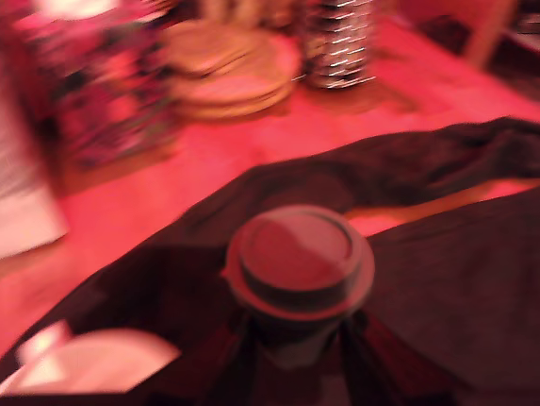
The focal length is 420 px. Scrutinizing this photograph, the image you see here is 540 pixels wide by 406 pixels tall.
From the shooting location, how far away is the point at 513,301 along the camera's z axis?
0.288 metres

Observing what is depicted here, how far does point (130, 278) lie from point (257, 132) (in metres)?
0.219

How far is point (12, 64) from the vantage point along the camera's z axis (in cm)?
33.8

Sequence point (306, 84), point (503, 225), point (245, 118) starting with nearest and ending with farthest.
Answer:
point (503, 225) → point (245, 118) → point (306, 84)

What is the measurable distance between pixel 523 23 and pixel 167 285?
2091 millimetres

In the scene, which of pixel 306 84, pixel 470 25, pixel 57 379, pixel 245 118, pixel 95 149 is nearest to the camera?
pixel 57 379

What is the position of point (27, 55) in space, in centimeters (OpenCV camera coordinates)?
(-19.0, -11.6, 34.2)

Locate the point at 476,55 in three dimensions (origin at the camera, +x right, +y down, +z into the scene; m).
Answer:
(0.335, -0.240, 0.694)

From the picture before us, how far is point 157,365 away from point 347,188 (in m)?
0.218

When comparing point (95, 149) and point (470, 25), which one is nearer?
point (95, 149)

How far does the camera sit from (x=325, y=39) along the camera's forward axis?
464mm

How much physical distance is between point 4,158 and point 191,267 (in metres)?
0.142

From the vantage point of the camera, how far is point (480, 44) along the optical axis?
684 mm

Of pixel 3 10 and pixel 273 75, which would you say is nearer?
pixel 3 10

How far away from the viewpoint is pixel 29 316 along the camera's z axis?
11.07 inches

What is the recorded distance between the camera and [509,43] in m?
2.111

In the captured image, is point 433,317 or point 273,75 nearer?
point 433,317

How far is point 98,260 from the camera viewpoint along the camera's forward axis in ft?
1.037

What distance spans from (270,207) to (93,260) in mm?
138

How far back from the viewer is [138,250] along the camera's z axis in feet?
0.943

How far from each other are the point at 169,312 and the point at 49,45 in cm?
20.6

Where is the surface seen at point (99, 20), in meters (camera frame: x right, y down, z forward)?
(-0.127, -0.136, 0.325)

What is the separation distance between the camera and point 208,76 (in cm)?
44.6
